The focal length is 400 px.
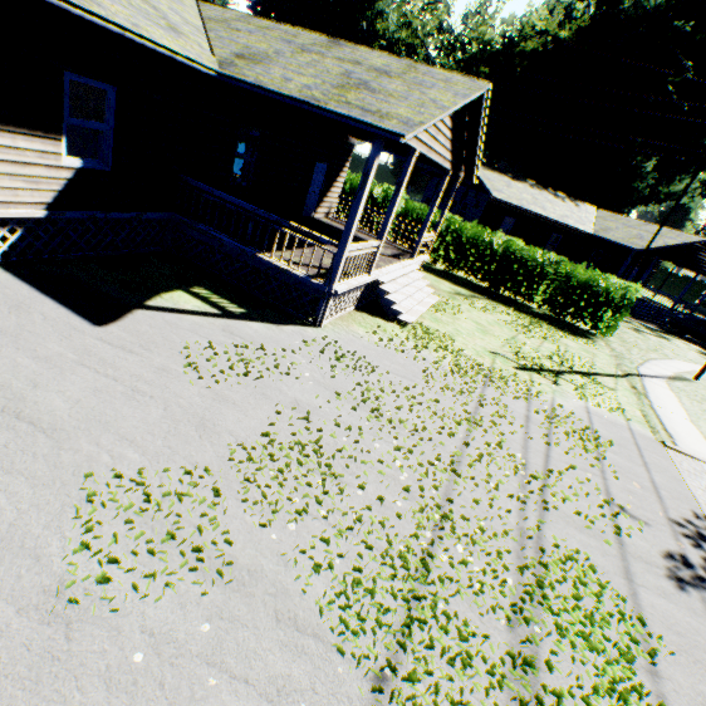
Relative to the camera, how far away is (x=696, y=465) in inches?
405

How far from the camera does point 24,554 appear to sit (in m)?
3.42

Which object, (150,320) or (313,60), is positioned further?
(313,60)

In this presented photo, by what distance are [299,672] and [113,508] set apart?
7.90 ft

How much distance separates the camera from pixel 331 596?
4.04m

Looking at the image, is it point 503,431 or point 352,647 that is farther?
point 503,431

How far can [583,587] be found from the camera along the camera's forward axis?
5435 mm

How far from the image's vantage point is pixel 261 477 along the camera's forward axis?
512 cm

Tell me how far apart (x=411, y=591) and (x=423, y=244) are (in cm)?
1459

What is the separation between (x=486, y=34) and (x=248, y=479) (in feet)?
156

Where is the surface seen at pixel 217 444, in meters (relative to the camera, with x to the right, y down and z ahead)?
(-1.84, 1.23, 5.36)

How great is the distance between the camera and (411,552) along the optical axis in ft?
16.0

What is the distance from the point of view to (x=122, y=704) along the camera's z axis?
2.84m

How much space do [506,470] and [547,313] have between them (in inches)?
653

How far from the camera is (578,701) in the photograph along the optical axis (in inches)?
160

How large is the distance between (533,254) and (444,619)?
19.1 metres

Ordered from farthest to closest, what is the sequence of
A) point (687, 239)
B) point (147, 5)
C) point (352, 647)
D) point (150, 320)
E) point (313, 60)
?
1. point (687, 239)
2. point (313, 60)
3. point (147, 5)
4. point (150, 320)
5. point (352, 647)

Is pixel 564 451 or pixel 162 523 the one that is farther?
pixel 564 451

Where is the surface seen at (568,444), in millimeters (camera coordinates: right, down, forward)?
(4674, 1988, 8974)

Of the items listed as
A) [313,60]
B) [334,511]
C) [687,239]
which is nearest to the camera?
[334,511]

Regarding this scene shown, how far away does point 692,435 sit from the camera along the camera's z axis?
1193 centimetres

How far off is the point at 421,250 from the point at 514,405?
916 centimetres

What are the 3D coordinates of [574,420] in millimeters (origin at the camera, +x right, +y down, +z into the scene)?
(5492, 1675, 10252)
